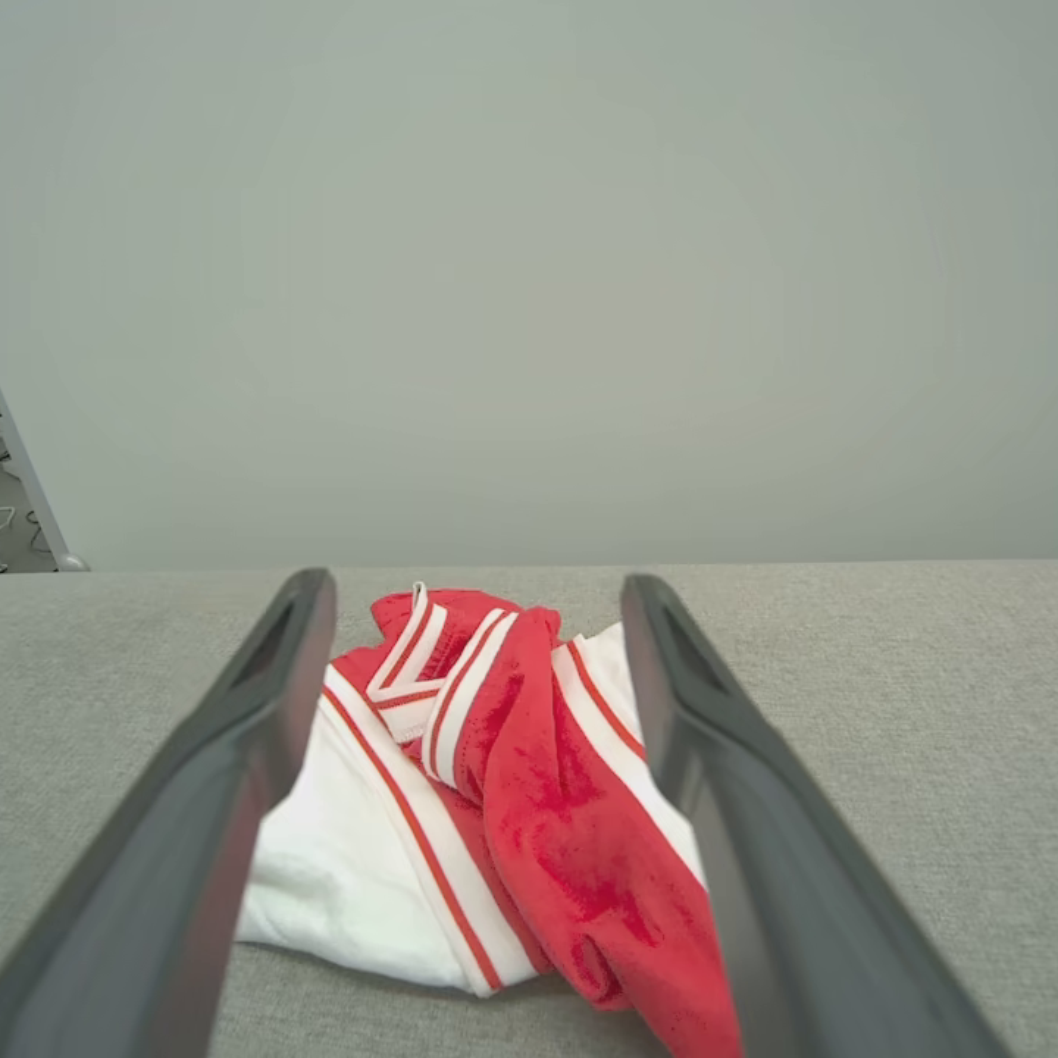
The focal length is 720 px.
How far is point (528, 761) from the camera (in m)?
0.235
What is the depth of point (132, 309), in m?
0.687
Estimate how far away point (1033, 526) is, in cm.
55.5
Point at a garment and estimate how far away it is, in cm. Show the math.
Position in the image: (476, 861)
Edge pixels: (485, 995), (578, 640)
Apparent span = sqrt((578 - 485)^2 + (995 - 640)^2) = 367 px
Physical span: about 12.4 cm
Depth = focal length * physical span / apparent span = 720 * 12.4 / 367 = 24.3 cm
